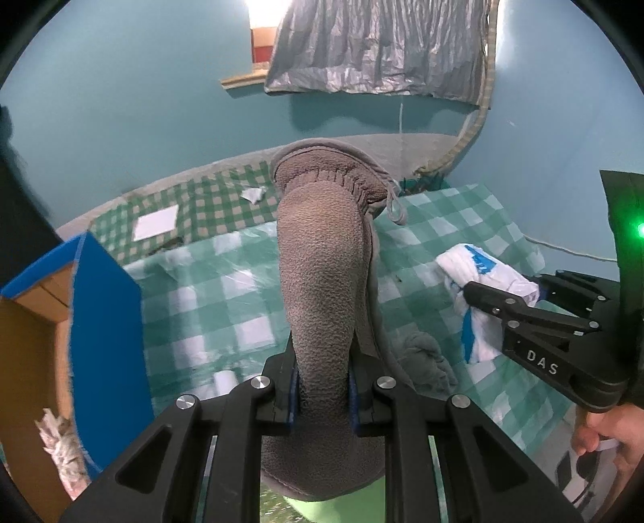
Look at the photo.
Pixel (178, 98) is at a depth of 55 cm.
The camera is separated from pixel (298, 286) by 10 cm.
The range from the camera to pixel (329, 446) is 9 cm.
